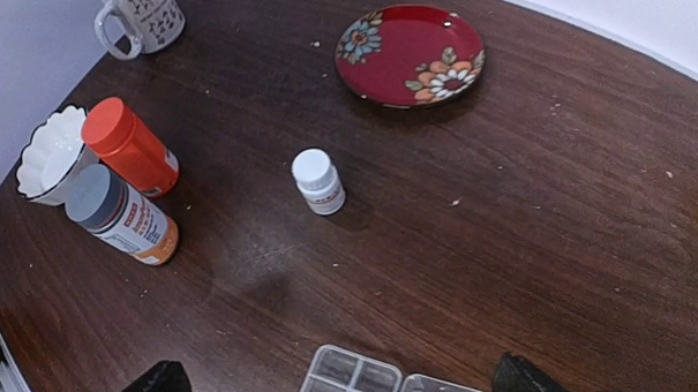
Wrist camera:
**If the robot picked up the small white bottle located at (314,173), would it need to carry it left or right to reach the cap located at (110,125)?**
left

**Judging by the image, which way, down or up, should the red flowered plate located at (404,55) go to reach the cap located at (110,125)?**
down

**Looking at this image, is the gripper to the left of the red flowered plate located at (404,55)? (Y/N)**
Y

